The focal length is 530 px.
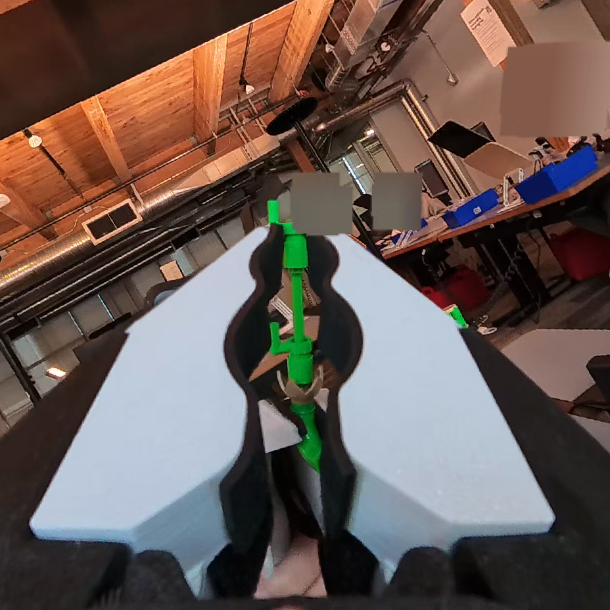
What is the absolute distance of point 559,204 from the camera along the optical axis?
2364mm

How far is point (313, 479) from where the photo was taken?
0.210 meters

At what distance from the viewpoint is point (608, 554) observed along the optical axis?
0.063m

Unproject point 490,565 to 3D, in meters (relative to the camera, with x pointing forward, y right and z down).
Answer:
(0.062, 0.021, 0.029)

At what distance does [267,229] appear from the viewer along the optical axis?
127mm

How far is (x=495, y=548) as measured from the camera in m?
0.064

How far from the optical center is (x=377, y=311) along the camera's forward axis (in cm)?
10.0

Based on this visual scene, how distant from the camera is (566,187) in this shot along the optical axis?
7.124ft

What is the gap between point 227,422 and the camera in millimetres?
79

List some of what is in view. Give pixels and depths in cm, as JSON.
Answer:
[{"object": "stem", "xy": [298, 330], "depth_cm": 15.6}]

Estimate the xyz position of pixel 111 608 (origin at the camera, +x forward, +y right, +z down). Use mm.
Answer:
(55, -19, 30)
